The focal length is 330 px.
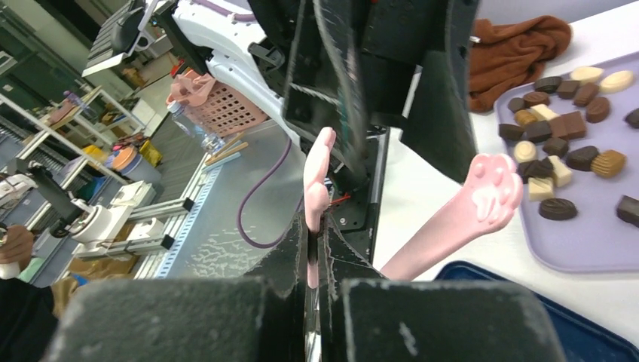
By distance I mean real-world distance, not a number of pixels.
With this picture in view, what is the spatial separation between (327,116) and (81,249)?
0.996m

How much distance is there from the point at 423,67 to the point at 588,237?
0.295 m

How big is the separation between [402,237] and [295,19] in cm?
32.0

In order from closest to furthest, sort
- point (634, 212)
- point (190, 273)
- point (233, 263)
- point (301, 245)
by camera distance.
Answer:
point (301, 245), point (634, 212), point (233, 263), point (190, 273)

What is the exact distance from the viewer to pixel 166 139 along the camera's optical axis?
12.239 feet

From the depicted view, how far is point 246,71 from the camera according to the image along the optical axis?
480 mm

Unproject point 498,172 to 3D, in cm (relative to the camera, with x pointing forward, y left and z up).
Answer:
(10.7, -6.0, 0.3)

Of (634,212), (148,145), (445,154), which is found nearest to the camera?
(445,154)

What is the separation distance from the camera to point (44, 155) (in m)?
3.150

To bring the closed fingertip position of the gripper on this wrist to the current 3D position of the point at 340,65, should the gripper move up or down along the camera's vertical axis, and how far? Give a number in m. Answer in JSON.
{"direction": "up", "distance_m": 0.071}

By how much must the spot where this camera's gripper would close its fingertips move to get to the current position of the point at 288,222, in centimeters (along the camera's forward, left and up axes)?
(44.8, 5.3, -5.8)

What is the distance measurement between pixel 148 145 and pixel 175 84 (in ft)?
9.255

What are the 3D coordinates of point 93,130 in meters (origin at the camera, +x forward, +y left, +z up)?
(4.074, 2.837, 0.657)

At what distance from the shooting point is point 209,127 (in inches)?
36.48

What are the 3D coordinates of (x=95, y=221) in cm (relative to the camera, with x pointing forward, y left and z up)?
(86.3, 59.5, -10.5)

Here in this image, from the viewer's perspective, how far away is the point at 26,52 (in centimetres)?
397.6

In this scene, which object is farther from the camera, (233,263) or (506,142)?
(233,263)

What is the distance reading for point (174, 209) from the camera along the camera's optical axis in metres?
0.814

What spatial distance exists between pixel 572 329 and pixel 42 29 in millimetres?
5703

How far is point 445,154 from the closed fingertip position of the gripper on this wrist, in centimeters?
8.1

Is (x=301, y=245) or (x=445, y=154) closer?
(x=301, y=245)

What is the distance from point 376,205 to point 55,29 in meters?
5.432

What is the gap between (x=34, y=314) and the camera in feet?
2.685

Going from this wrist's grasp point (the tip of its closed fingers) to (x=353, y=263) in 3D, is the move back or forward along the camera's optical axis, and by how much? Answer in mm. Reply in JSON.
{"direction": "back", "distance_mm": 62}

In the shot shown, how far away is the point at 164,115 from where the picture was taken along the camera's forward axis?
433.7 centimetres

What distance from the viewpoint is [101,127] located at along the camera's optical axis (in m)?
4.336

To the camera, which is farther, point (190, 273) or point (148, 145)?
point (148, 145)
